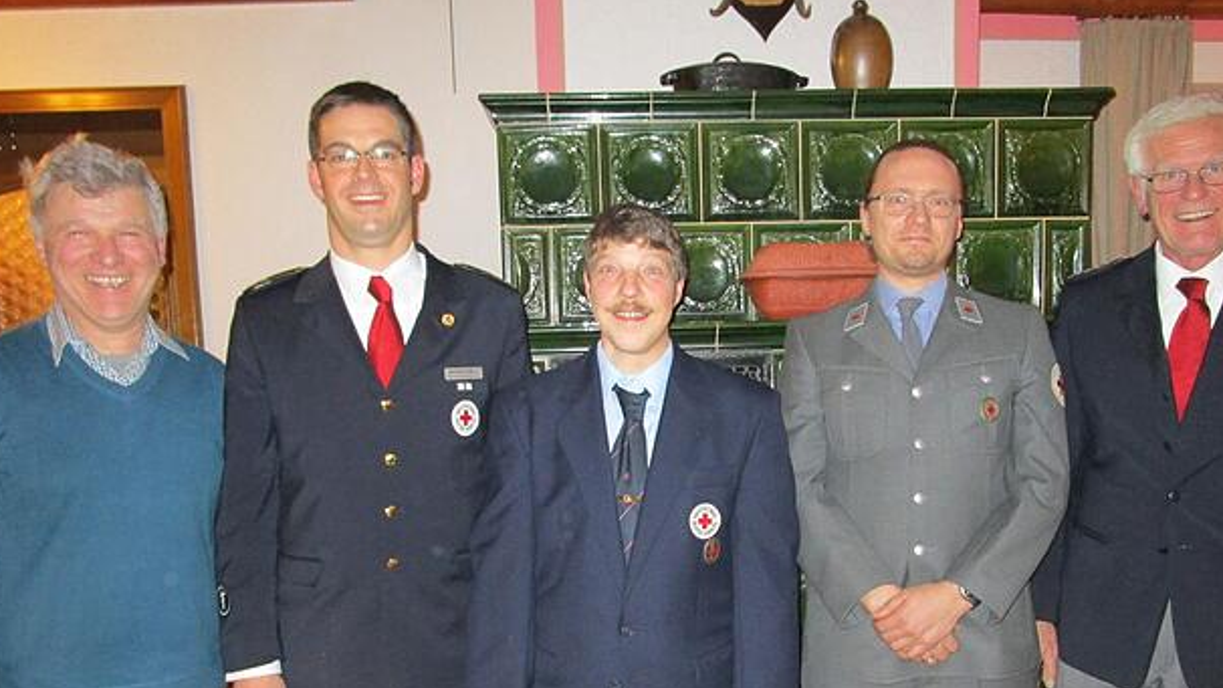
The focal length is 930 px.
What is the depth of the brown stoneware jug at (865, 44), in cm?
296.7
